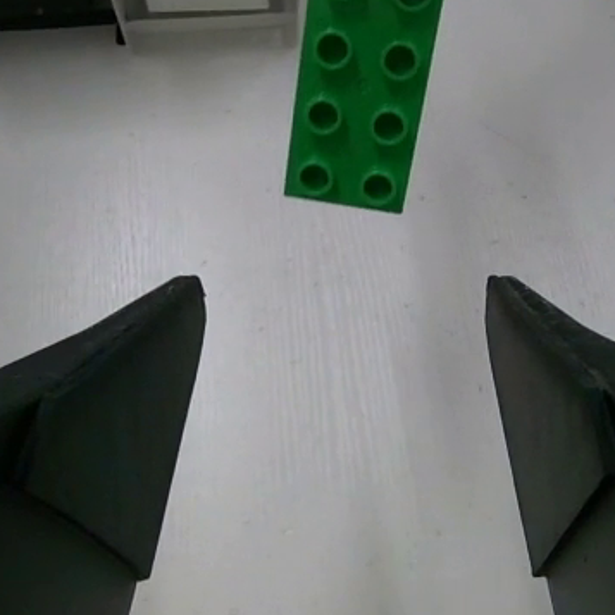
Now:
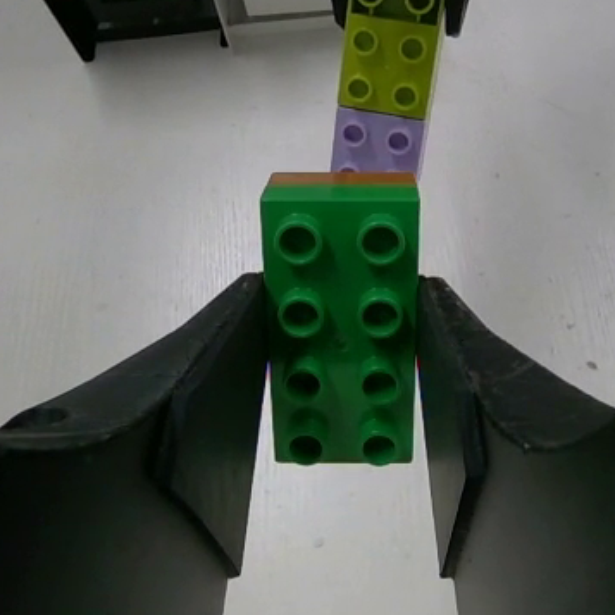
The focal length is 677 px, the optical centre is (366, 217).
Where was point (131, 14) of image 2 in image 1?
[10, 3]
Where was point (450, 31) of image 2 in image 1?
moved
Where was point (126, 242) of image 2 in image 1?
[4, 270]
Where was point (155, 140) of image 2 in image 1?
[39, 150]
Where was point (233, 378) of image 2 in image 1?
on the gripper
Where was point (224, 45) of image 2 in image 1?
[121, 43]
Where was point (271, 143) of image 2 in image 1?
[175, 157]
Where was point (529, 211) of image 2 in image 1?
[456, 236]
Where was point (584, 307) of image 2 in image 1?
hidden
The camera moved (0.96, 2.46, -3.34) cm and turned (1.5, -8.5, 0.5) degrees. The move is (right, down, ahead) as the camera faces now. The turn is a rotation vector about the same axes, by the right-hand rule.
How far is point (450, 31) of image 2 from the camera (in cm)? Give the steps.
Match in image 1: it moved, so can't triangulate
Depth ~ 22.5 cm
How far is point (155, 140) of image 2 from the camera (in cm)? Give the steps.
Match in image 1: (39, 150)
Lens distortion: small
Without the rotation = (39, 150) rotated by (-1.5, 8.5, -0.5) degrees = (155, 173)
Shift in y = 173 - 140 = 33 px
Pixels from centre = 173 - 217 = -44 px
Depth = (focal length * move down - pixels from centre * move ahead) / shift = (677 * 2.46 - (-44) * (-3.34)) / 33 = (1665.42 - 146.96) / 33 = 1518.46 / 33 = 46.0 cm
